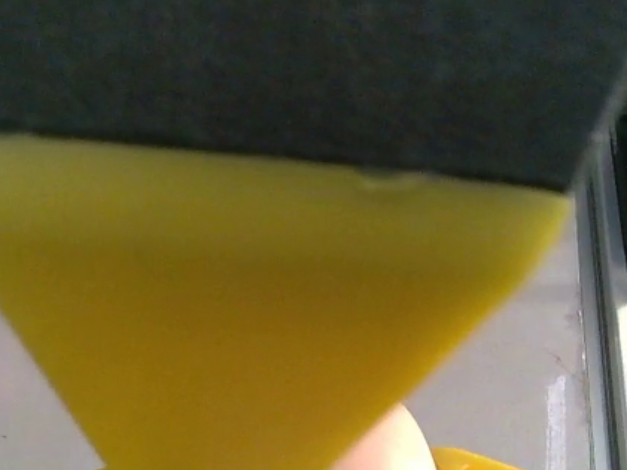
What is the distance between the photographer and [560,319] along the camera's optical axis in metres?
0.334

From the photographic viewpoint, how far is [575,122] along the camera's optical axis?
0.034 metres

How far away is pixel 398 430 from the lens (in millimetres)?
77

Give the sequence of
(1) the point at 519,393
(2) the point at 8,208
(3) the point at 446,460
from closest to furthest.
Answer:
(2) the point at 8,208
(3) the point at 446,460
(1) the point at 519,393

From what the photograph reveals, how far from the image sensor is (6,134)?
0.095 feet

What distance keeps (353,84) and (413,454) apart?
0.058 metres

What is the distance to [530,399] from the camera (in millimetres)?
307

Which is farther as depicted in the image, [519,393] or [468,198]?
[519,393]

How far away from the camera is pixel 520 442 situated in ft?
0.965

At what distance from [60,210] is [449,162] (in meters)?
0.021

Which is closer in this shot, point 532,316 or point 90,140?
point 90,140

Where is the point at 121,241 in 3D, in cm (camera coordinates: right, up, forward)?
(-1.0, 0.0, 3.0)

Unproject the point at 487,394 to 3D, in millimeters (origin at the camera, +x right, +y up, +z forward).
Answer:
(92, -85, 308)

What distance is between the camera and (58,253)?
30 millimetres

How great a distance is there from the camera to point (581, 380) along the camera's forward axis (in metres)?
0.314

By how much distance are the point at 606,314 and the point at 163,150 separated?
14.01 inches

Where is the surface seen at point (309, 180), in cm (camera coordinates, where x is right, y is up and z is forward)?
(0.0, 0.3, 3.1)

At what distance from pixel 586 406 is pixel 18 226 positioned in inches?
13.03

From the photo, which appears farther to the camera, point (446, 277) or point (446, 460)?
point (446, 460)

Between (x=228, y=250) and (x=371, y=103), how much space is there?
0.011m

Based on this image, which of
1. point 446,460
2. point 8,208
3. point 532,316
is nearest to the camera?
point 8,208

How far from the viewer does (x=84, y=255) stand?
30 mm
